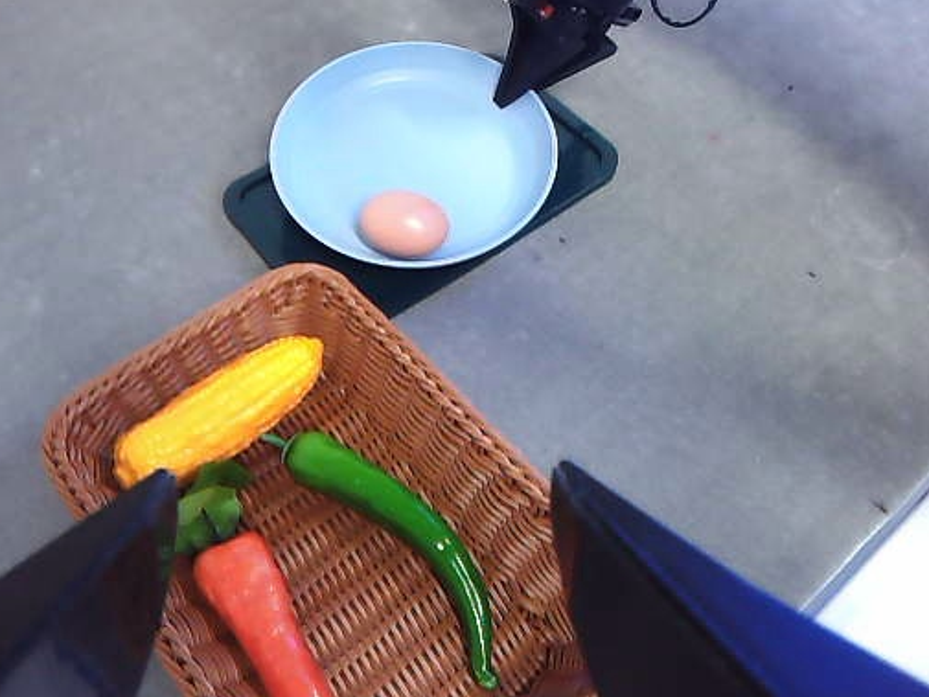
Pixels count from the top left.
[request] Wider than 6 inches? I mean the egg.
A: Yes B: No
[reply] B: No
[request] Which object has the greater depth, the long glossy green chili pepper or the egg?
A: the egg B: the long glossy green chili pepper
[reply] A: the egg
[request] In the actual world, the orange-red carrot at (x=236, y=572) is how far from the long glossy green chili pepper at (x=326, y=466)?
A: 2.9 inches B: 1.6 inches
[reply] A: 2.9 inches
[request] farther from camera: the orange-red carrot or the black tray?
A: the black tray B: the orange-red carrot
[reply] A: the black tray
